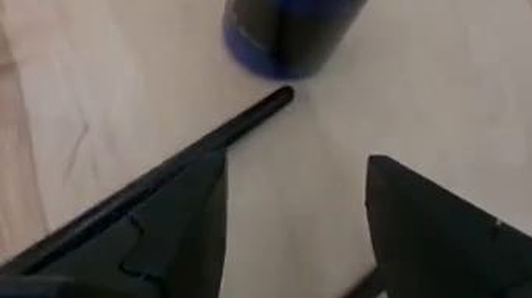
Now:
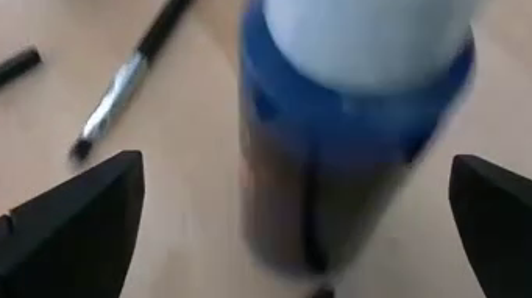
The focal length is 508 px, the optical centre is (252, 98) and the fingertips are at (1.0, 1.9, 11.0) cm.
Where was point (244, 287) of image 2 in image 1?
[215, 77]
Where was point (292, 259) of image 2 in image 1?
[264, 42]
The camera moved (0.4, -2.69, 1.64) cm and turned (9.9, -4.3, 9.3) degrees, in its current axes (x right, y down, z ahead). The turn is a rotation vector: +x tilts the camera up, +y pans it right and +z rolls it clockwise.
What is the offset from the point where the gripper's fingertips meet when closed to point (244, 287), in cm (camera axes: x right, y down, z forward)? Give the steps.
Same point in image 1: (215, 77)
Lens distortion: small
Corrected for the turn = (215, 77) rotated by (-9.9, 4.3, -9.3) degrees = (257, 168)
Shift in y = 168 - 287 = -119 px
Pixels from centre = 168 - 98 = 70 px
Depth = (focal length * move down - pixels from centre * move ahead) / shift = (508 * (-2.69) - 70 * 1.64) / (-119) = (-1366.52 - 114.8) / (-119) = -1481.32 / (-119) = 12.4 cm
Right of the camera = (x - centre x) * depth / focal length = (244 - 252) * 12.4 / 508 = -0.2 cm
Down from the camera = (y - centre y) * depth / focal length = (287 - 98) * 12.4 / 508 = 4.6 cm
Offset = (right, down, depth) - fingertips = (-0.2, 4.6, 12.4) - (1.0, 1.9, 11.0) = (-1.2, 2.7, 1.4) cm
Between the fingers? no
